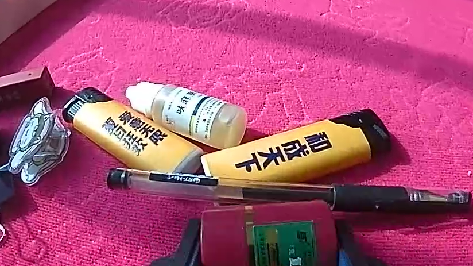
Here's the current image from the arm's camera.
> Which way should I push the red jar to get it farther from the small dropper bottle at pixel x=192, y=115: right or left, from the camera's view?
right
> Working up from the photo's lower edge, would the small dropper bottle at pixel x=192, y=115 be met sooner than the red jar?
no
> Seen from the camera, does reaching the small dropper bottle at pixel x=192, y=115 from its right put the hand between the red jar and the small dropper bottle at pixel x=192, y=115?
yes
